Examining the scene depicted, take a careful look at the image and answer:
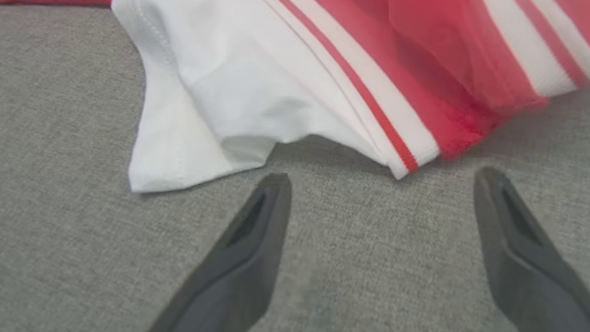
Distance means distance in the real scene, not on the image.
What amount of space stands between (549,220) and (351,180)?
0.06 meters

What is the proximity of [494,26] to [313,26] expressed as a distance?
0.08m

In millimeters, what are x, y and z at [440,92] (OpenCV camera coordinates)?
(46, -23, 141)

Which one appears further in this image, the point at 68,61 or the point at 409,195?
the point at 68,61

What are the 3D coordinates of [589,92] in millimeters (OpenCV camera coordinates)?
(101, -24, 143)

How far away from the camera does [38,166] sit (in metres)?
0.18

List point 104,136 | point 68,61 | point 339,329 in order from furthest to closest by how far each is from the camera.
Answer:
point 68,61 > point 104,136 > point 339,329

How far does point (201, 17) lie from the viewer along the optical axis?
0.18 metres

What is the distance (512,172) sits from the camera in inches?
5.22

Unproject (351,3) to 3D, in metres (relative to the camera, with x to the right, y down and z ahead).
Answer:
(0.022, -0.065, 0.177)

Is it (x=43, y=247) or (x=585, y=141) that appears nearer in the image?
(x=585, y=141)

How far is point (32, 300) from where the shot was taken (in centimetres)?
15.2

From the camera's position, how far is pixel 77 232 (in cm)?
16.0

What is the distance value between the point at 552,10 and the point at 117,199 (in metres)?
0.14

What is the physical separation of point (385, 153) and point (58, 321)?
4.06 inches

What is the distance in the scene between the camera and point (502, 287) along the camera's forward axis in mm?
81

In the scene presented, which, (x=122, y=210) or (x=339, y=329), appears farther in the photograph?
(x=122, y=210)

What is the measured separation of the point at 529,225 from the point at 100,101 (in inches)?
6.57

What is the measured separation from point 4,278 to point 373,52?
137 mm

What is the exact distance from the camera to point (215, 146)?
15.6cm

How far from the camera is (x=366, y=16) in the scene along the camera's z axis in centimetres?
17.3

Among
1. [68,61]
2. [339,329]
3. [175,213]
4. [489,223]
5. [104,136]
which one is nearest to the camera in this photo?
[489,223]

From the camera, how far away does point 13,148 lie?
0.624 ft
